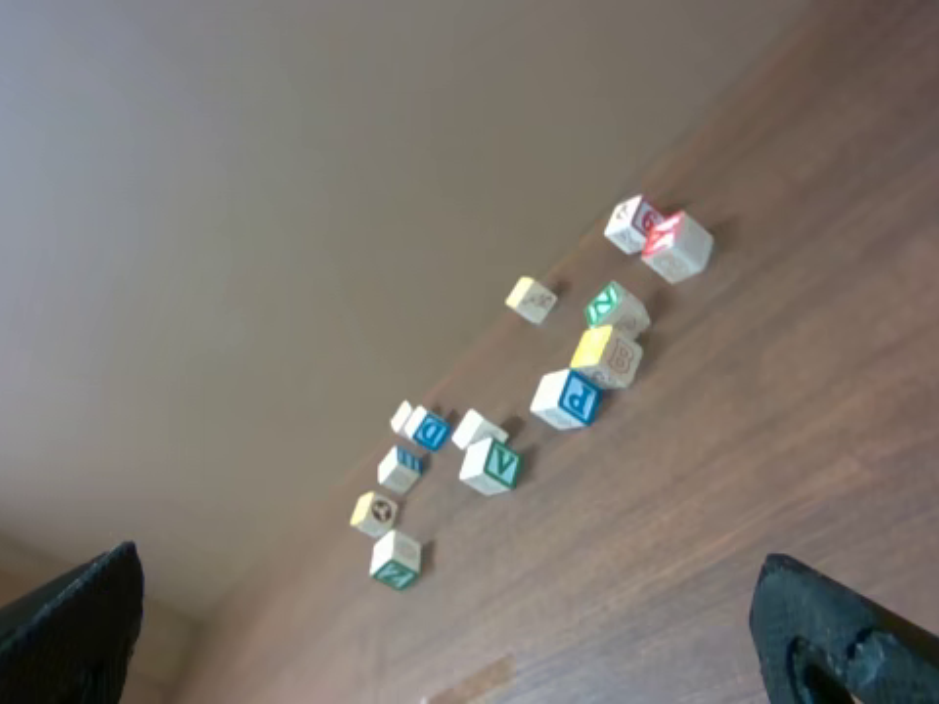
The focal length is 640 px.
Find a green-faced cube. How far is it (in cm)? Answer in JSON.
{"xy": [490, 462], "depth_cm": 45.9}
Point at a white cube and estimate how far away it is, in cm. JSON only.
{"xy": [681, 243], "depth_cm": 41.1}
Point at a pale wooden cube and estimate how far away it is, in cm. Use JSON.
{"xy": [400, 550], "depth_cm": 51.0}
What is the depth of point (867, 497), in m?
0.242
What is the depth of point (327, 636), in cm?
59.2
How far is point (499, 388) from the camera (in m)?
0.580
